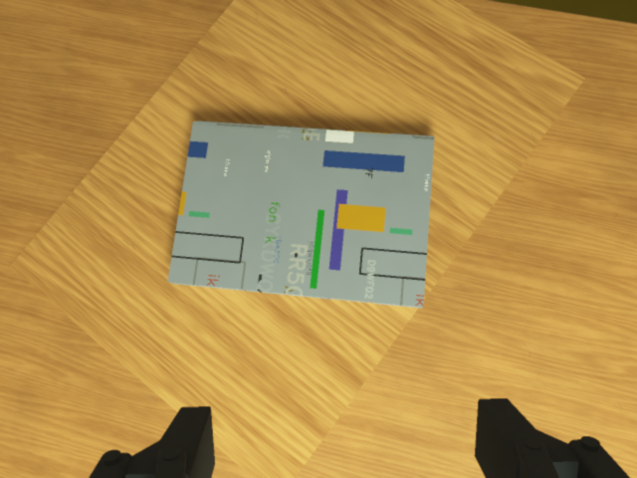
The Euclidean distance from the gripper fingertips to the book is 21 cm.
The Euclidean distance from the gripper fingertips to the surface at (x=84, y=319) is 27 cm.
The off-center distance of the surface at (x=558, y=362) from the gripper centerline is 15 cm to the right.
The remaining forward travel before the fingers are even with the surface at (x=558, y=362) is 16 cm.
